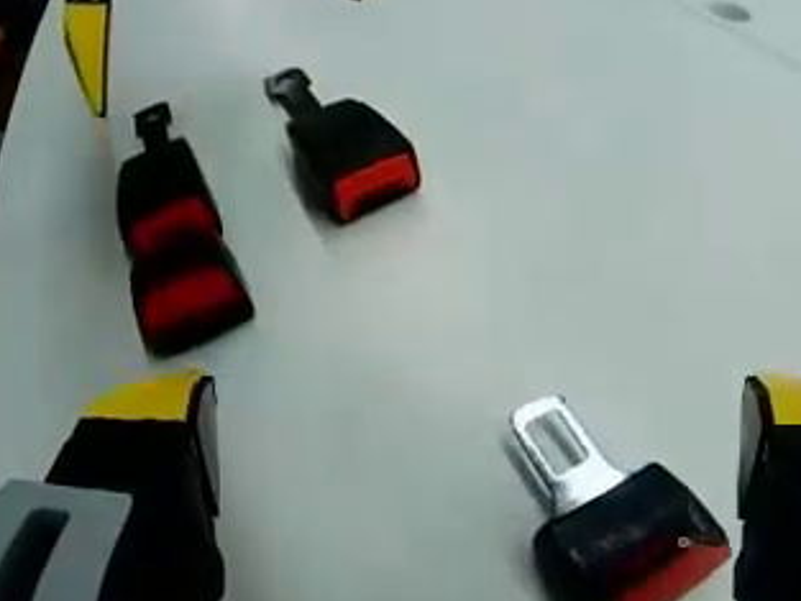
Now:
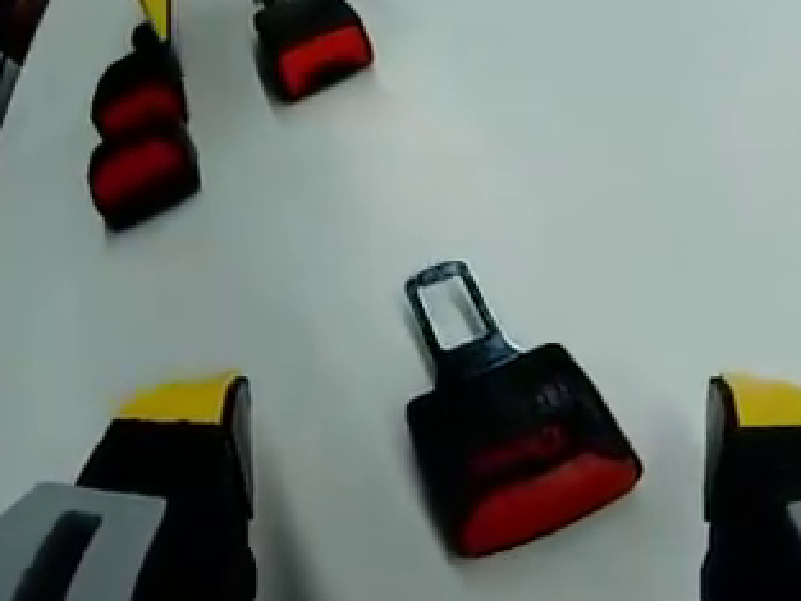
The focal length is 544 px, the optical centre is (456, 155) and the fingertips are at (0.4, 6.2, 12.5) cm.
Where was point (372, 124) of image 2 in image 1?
[430, 256]
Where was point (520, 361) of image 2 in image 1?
[629, 482]
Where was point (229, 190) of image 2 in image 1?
[289, 320]
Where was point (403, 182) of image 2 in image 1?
[474, 318]
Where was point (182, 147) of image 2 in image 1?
[231, 271]
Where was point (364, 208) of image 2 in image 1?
[442, 345]
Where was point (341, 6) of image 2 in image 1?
[383, 126]
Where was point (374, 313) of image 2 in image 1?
[474, 448]
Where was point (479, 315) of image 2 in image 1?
[580, 444]
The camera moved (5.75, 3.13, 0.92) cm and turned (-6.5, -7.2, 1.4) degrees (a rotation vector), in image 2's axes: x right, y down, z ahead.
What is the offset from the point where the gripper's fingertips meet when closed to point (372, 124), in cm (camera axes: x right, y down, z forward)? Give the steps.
In image 1: (430, 256)
Lens distortion: small
With the camera's turn undone = (430, 256) rotated by (6.5, 7.2, -1.4) degrees = (500, 193)
Parallax in x = 500 − 372 = 128 px
Pixels from centre = 500 − 456 = 44 px
Depth = (focal length × move right − pixels from centre × move ahead) / parallax = (544 × 5.75 − 44 × 0.92) / 128 = (3128 − 40.48) / 128 = 3087.52 / 128 = 24.1 cm
Right of the camera = (x − centre x) × depth / focal length = (372 − 456) × 24.1 / 544 = -3.7 cm
Down from the camera = (y − centre y) × depth / focal length = (124 − 155) × 24.1 / 544 = -1.4 cm
Offset = (right, down, depth) − fingertips = (-3.7, -1.4, 24.1) − (0.4, 6.2, 12.5) = (-4.1, -7.6, 11.6) cm
Between the fingers? no
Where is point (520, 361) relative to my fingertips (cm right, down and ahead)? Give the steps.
In image 1: (629, 482)
Lens distortion: too large to triangulate
Depth ≈ 13.3 cm
Right of the camera ≈ 1.7 cm
Down from the camera ≈ 5.4 cm
Offset = (right, down, depth) − fingertips = (1.7, 5.4, 13.3) − (0.4, 6.2, 12.5) = (1.3, -0.8, 0.8) cm
Between the fingers? maybe
